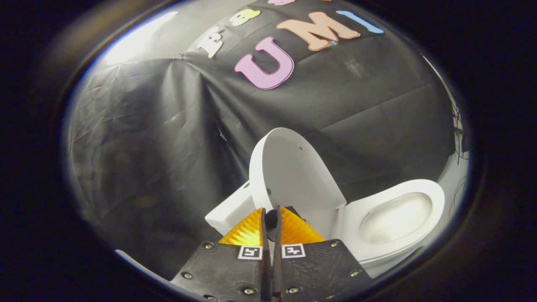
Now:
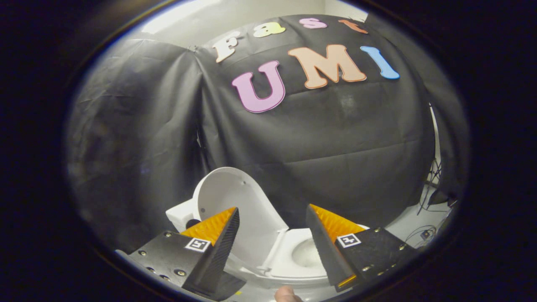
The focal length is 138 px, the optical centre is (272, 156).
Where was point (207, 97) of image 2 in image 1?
[215, 91]
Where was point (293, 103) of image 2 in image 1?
[305, 68]
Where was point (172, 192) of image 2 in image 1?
[209, 194]
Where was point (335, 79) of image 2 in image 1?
[335, 39]
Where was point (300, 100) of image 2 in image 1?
[310, 63]
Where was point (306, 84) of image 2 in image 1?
[310, 48]
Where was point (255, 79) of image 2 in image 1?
[256, 58]
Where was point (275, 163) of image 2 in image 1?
[312, 133]
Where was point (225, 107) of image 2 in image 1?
[237, 93]
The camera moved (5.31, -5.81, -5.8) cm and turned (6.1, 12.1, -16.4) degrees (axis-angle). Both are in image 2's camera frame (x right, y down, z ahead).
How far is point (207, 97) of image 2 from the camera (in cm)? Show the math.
Same point in image 1: (215, 91)
Lens distortion: too large to triangulate
Depth ≈ 74.1 cm
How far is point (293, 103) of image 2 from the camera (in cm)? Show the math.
Same point in image 1: (305, 68)
Lens distortion: too large to triangulate
Depth ≈ 63.3 cm
